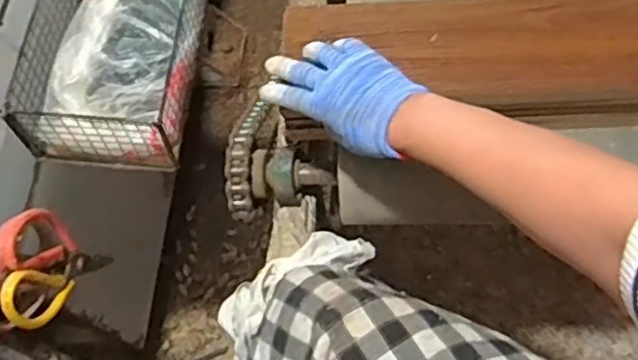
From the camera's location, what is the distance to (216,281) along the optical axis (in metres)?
1.391

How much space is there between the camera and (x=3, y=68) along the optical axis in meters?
0.578

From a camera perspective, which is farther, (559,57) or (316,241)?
(316,241)

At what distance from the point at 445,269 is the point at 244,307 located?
716 mm

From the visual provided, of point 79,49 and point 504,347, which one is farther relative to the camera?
point 79,49

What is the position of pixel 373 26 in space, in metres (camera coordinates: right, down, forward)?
(0.057, -0.157, 0.671)

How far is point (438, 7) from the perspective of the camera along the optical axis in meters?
0.677

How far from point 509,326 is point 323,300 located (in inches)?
32.32

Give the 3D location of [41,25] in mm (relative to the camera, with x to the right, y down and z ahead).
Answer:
(-255, -142, 633)

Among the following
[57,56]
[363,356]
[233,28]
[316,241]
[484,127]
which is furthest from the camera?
[233,28]

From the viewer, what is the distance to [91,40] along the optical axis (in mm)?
690

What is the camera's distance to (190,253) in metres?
1.422

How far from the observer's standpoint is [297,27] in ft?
2.221

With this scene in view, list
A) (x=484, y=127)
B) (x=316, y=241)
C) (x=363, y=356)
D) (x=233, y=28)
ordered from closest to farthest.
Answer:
(x=484, y=127) < (x=363, y=356) < (x=316, y=241) < (x=233, y=28)

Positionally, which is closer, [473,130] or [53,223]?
[473,130]

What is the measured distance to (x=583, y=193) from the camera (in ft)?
1.373

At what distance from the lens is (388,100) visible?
562 mm

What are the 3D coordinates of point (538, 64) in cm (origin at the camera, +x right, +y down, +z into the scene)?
(22.0, -11.5, 64.0)

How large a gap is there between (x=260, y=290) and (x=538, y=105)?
35.7 cm

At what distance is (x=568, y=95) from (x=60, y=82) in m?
0.499

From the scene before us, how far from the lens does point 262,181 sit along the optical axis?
75.4 centimetres

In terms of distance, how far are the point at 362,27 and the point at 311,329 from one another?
30.8 centimetres

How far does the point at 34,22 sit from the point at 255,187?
272 mm
